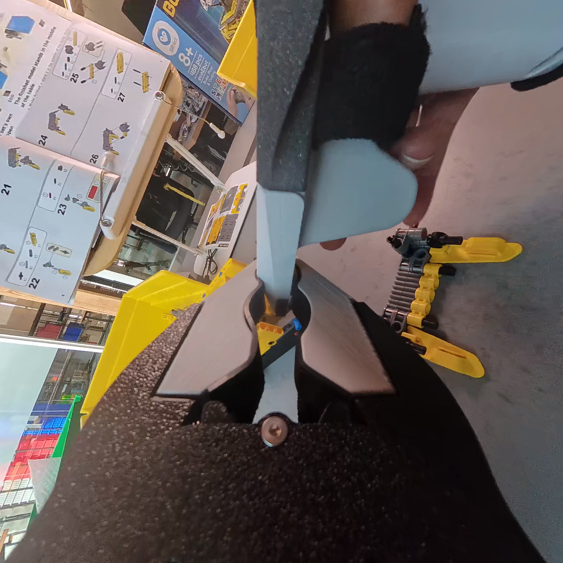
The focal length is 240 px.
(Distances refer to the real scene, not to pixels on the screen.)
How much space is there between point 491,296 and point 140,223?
1.317 ft

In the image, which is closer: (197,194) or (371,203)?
(371,203)

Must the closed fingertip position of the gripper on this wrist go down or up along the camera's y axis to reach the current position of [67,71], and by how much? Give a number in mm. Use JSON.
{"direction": "up", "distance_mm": 261}

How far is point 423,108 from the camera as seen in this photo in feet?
0.260

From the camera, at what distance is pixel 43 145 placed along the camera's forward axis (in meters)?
0.295

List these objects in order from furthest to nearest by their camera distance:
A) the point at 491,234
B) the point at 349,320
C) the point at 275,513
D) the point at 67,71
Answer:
the point at 67,71 → the point at 491,234 → the point at 349,320 → the point at 275,513

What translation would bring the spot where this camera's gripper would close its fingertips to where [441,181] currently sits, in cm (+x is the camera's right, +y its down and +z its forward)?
(10.9, -5.3, 0.8)

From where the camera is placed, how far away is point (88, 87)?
313mm

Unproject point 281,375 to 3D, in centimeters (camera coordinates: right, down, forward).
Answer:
(0.0, 8.7, 21.7)

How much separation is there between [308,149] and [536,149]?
0.145 metres

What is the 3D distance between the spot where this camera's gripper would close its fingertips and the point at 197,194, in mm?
3520

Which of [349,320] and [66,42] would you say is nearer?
[349,320]

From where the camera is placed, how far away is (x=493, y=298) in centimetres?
12.1

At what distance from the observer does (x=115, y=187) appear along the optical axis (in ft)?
0.999

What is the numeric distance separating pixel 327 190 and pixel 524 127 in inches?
5.56

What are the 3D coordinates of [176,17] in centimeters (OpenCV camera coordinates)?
(-19.3, -48.6, 43.5)

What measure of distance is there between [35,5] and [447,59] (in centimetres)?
53.2

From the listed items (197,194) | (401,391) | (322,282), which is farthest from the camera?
(197,194)

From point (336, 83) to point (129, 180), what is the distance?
334mm

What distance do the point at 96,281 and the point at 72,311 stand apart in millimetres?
2074

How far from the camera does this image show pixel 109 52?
32.0 cm

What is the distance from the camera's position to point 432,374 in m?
0.069

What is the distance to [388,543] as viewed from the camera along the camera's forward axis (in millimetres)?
38

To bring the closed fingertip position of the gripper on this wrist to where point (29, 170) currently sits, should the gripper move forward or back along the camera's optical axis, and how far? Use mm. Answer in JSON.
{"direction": "forward", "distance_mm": 124}

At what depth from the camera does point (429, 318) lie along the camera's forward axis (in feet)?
0.460

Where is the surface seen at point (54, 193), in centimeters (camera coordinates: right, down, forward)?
(-27.2, -10.5, 28.3)
